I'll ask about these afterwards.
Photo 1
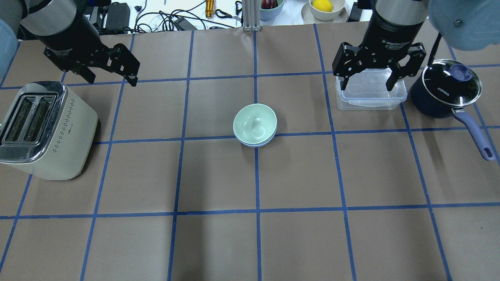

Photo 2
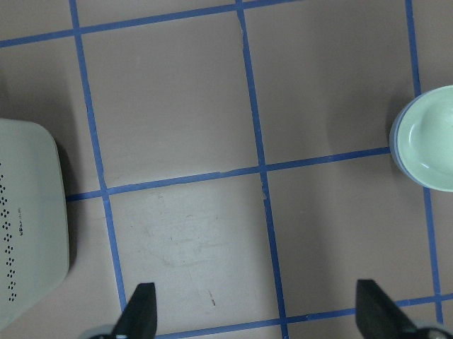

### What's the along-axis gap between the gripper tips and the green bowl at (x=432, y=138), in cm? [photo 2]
32.4

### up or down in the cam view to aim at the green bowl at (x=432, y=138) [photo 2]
up

